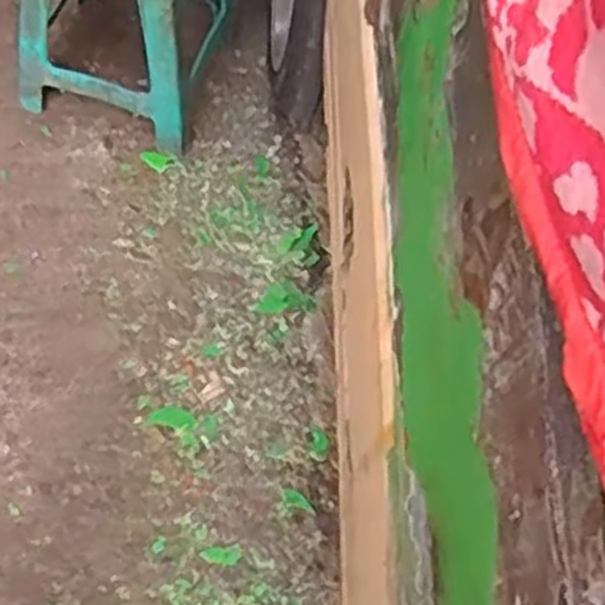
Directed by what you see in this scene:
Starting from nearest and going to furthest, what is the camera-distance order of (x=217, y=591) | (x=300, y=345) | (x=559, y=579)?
(x=559, y=579), (x=217, y=591), (x=300, y=345)

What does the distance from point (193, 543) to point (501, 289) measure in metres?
0.877

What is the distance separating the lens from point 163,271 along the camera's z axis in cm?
152.6

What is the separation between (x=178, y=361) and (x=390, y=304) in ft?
2.242

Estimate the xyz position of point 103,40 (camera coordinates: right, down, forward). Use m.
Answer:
(-0.368, -0.483, 1.657)

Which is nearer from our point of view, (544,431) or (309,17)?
(544,431)

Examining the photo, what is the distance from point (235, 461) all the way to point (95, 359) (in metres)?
0.281

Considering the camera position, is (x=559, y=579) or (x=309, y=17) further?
(x=309, y=17)

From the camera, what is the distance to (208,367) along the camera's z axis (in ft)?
4.775

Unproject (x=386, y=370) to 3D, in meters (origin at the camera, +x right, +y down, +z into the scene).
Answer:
(0.074, 0.062, 0.831)

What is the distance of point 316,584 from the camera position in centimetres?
132.9

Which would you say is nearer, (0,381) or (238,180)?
(0,381)

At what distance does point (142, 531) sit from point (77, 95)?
789 mm

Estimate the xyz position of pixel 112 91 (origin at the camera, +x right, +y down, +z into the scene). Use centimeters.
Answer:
(-33.8, -37.3, 159.2)

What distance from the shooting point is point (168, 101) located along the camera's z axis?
61.40 inches

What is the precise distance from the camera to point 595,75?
489 millimetres

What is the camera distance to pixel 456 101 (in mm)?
698

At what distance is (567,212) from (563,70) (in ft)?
0.287

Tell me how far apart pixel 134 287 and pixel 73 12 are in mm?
646

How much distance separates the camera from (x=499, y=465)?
55.6 cm

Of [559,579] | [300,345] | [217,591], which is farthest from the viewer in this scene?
[300,345]

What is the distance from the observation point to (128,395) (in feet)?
4.637

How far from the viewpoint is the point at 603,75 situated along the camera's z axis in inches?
18.92
